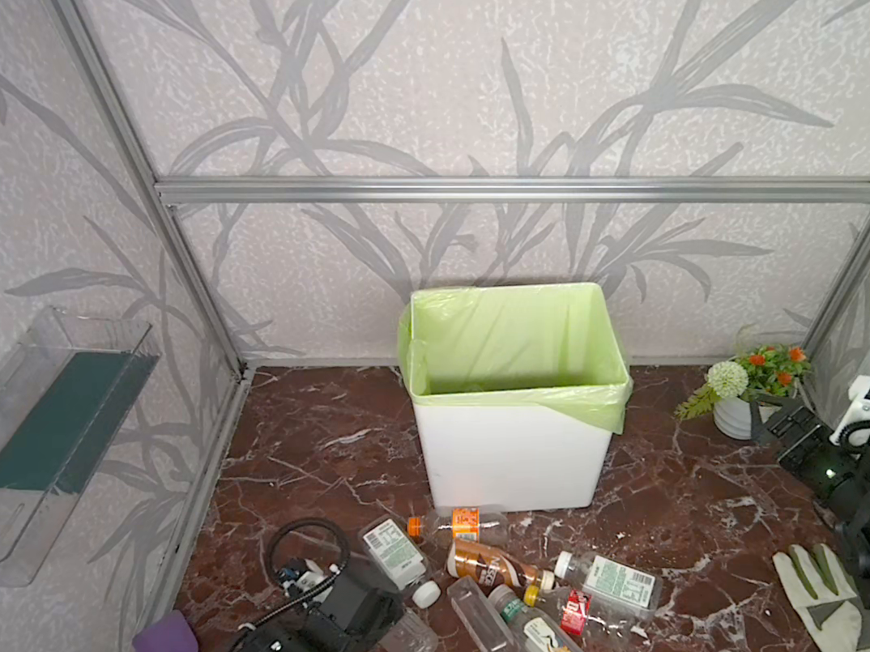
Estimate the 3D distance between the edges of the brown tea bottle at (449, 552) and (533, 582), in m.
0.135
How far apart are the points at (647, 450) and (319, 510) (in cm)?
59.8
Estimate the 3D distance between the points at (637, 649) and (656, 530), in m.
0.207
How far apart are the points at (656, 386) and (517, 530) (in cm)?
43.8
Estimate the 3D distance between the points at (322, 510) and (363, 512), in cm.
7.0
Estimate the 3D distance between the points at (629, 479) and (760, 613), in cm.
29.7
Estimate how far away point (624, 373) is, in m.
0.794
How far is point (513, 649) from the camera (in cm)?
84.2
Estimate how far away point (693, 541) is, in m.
0.984
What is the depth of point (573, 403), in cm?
77.9
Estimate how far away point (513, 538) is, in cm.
98.4
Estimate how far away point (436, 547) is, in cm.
97.6
